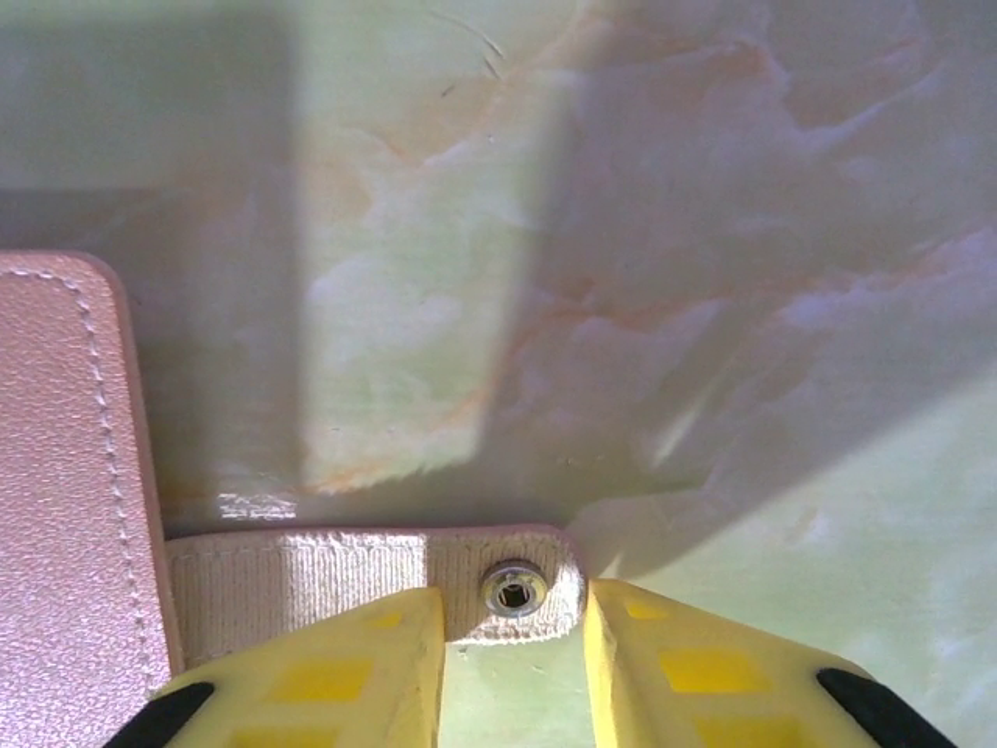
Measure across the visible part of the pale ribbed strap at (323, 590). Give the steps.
Actual span ≈ 6.0 cm
Endpoints: (175, 601), (581, 573)
Span in the image = sqrt((581 - 175)^2 + (601 - 573)^2) = 407 px
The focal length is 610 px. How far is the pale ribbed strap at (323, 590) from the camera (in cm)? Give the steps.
Distance = focal length * actual span / span in the image = 610 * 6.0 / 407 = 9.0 cm
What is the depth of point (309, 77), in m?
0.074
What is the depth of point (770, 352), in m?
0.089
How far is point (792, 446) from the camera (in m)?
0.094
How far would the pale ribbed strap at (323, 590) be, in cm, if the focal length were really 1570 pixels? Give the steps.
Distance = focal length * actual span / span in the image = 1570 * 6.0 / 407 = 23.1 cm
